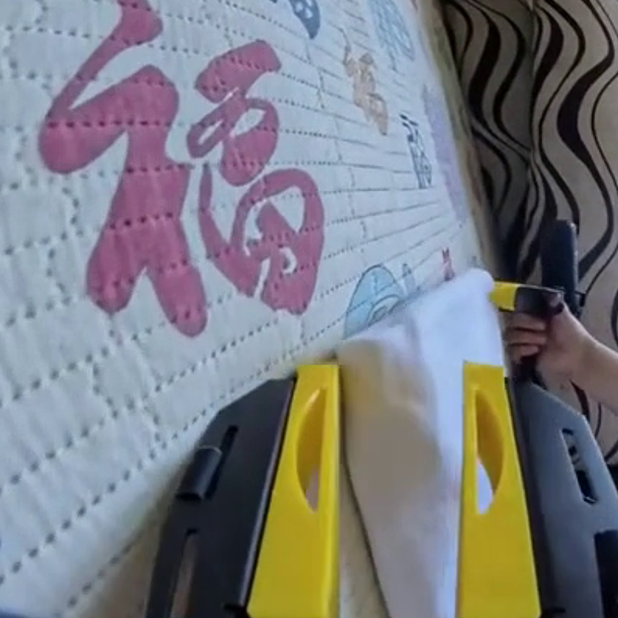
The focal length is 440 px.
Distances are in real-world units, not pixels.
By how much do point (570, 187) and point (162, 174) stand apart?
0.78 meters

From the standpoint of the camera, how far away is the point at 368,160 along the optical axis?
0.905 feet

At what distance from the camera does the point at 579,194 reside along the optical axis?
26.52 inches

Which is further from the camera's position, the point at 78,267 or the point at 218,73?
the point at 218,73

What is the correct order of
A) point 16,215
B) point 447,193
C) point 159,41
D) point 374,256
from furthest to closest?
point 447,193, point 374,256, point 159,41, point 16,215

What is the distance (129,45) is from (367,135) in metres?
0.19

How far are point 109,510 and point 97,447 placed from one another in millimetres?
16

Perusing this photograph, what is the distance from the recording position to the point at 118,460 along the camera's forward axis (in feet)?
0.34

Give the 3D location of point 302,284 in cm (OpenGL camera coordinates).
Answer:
(-0.3, 1.0, -18.7)

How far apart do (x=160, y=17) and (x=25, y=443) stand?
14.2 centimetres

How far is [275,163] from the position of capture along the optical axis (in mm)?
183

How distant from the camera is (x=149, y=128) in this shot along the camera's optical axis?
130 millimetres

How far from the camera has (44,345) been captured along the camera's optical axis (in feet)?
0.31

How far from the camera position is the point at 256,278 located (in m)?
0.16

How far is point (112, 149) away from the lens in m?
0.12

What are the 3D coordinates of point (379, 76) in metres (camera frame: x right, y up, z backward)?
(0.051, 0.193, -0.332)

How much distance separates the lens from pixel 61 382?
0.10m

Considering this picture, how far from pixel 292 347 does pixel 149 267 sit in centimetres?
7.0

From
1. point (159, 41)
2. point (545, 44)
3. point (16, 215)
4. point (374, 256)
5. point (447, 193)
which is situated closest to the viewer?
point (16, 215)

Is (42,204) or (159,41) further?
(159,41)

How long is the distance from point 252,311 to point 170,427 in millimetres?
54

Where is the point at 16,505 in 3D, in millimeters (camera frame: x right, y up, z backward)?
(-66, -40, -79)

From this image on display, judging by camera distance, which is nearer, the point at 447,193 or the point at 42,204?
the point at 42,204
